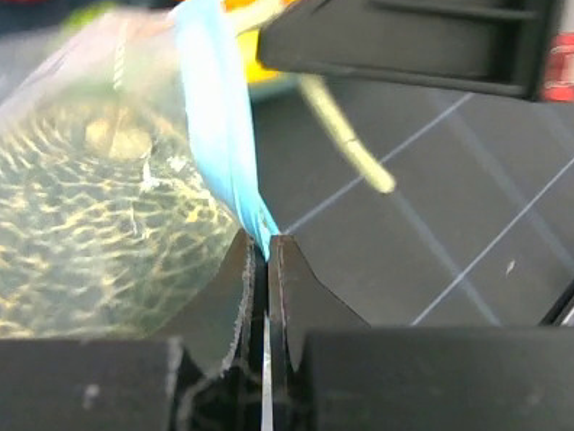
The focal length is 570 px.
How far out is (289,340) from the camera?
0.266 feet

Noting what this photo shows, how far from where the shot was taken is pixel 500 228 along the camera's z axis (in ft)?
1.571

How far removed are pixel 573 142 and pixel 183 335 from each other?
556mm

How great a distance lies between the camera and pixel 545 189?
1.687 feet

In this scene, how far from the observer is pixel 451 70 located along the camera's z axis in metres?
0.176

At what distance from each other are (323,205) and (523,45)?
267 millimetres

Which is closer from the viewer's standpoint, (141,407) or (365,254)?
(141,407)

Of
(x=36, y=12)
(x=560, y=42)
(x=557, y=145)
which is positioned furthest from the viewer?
(x=557, y=145)

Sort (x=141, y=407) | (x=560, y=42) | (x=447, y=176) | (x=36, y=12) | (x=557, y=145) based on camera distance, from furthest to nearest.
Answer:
(x=557, y=145) → (x=447, y=176) → (x=36, y=12) → (x=560, y=42) → (x=141, y=407)

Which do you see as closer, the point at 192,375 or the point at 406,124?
the point at 192,375

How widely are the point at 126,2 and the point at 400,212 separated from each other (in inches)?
10.45

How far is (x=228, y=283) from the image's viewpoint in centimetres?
11.0

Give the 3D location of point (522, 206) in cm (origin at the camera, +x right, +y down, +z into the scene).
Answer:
(20.5, -0.8, 49.7)

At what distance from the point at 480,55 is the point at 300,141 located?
26.7 centimetres

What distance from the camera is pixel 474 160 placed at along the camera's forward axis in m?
0.495

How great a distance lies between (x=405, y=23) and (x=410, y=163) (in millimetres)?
306

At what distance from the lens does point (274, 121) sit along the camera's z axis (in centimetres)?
43.4

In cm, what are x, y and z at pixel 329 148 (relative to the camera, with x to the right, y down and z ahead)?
(3.3, -5.2, 44.4)

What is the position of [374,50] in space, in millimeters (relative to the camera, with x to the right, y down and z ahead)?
(27, -50, 171)

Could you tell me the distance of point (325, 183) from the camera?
1.417 ft

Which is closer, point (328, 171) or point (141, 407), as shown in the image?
point (141, 407)

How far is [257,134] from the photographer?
42.6cm

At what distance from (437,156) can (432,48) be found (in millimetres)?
319
